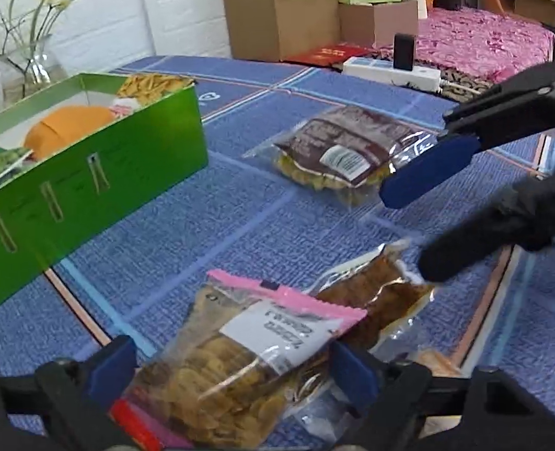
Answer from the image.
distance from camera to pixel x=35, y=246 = 20.9cm.
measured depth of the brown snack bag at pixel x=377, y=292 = 16.2cm.
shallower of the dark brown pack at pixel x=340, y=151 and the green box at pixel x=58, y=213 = The green box.
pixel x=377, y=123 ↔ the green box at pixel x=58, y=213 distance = 22.8cm.
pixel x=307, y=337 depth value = 13.2cm.
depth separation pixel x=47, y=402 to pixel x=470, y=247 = 5.1cm.
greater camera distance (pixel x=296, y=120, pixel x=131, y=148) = Pixel x=296, y=120.
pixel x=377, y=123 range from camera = 27.6cm.
